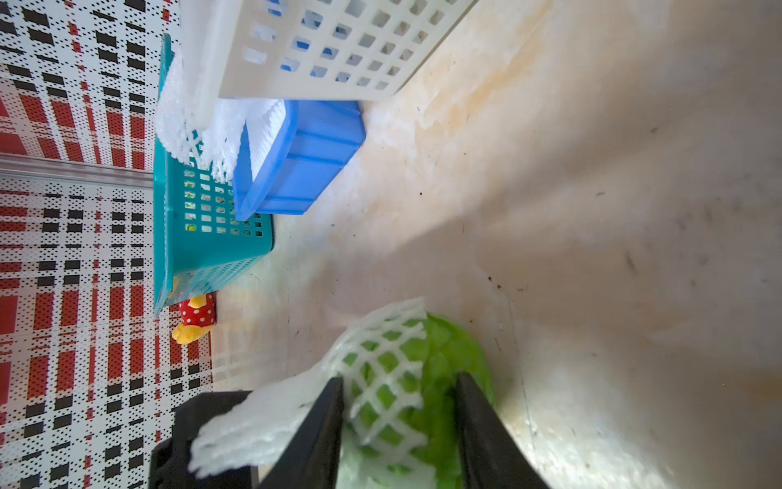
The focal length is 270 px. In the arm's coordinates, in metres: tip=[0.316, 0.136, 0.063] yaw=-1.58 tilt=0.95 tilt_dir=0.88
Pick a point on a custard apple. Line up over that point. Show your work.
Custard apple: pixel (453, 355)
Going straight down, the gripper lands at: (395, 396)
Gap right in the picture: about 0.011 m
Gap up in the picture: about 0.011 m
Picture right, in the arm's axes = (cos(yaw), sin(yaw)) = (cos(-1.58), sin(-1.58)) = (-0.009, -1.000)
Picture up, in the arm's axes = (-sin(yaw), cos(yaw)) = (1.000, -0.009)
Move = gap right * picture right + gap up * picture up = 0.011 * (-0.009, -1.000) + 0.011 * (1.000, -0.009) = (0.011, -0.011) m
Target = tip + move = (0.316, 0.136) + (0.011, -0.011) = (0.327, 0.125) m
Length of the move = sqrt(0.011^2 + (-0.011)^2) = 0.016 m
Lined up to begin with (within 0.02 m)? 0.016 < 0.02, so yes
